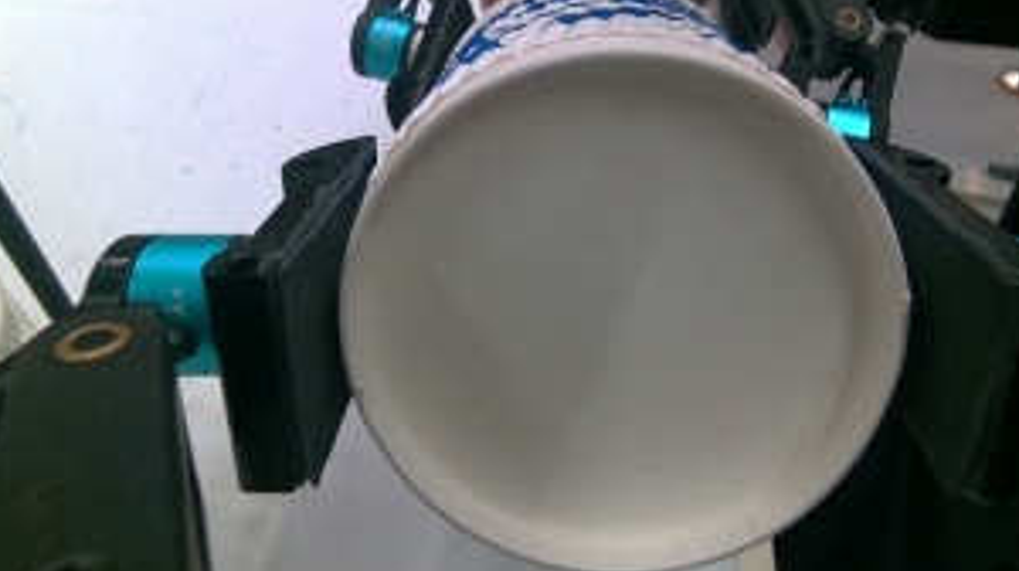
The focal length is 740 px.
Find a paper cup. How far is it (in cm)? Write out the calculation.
Position in the image: (626, 297)
Edge pixels: (397, 141), (853, 456)
Span in the image = √((853 - 397)² + (456 - 141)²) = 554 px
Physical span ≈ 5.8 cm
Depth = focal length · physical span / span in the image = 740 · 5.8 / 554 = 7.7 cm
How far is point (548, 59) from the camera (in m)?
0.072
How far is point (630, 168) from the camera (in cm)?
7.5
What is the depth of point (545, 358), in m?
0.078
